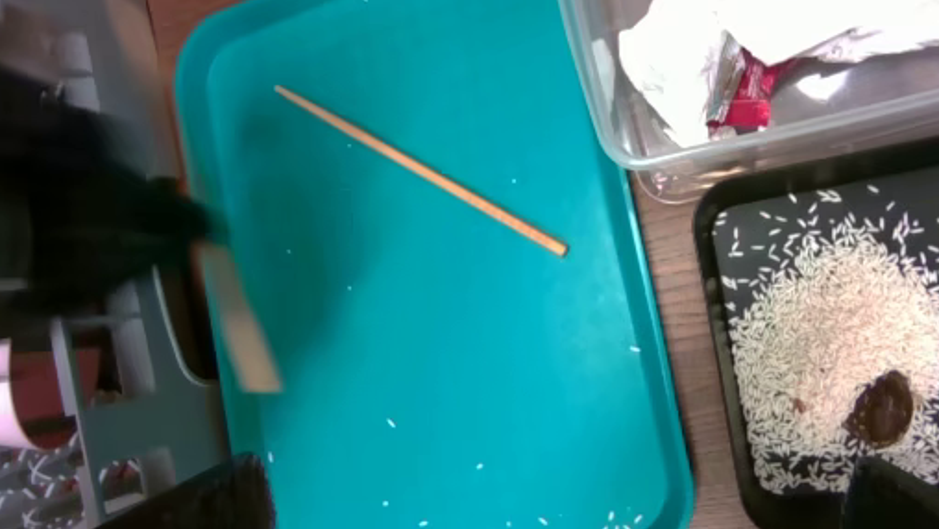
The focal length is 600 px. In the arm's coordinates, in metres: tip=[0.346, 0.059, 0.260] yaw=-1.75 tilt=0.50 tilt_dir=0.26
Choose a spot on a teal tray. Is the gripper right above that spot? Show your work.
Teal tray: at (468, 433)
Spot straight below the gripper: (659, 340)
Offset right in the picture: about -0.121 m
Offset up in the picture: about -0.065 m
Picture right, in the arm's axes = (cos(yaw), sin(yaw)) = (cos(-1.75), sin(-1.75)) = (-0.178, -0.984)
Picture up, in the arm's axes = (-sin(yaw), cos(yaw)) = (0.984, -0.178)
Move = offset right * picture right + offset up * picture up = -0.121 * (-0.178, -0.984) + (-0.065) * (0.984, -0.178) = (-0.042, 0.131) m
Target = tip + move = (0.346, 0.059) + (-0.042, 0.131) = (0.304, 0.190) m
Distance to move = sqrt((-0.042)^2 + 0.131^2) = 0.138 m
Lined up (within 0.02 m)? 0.138 >= 0.02, so no
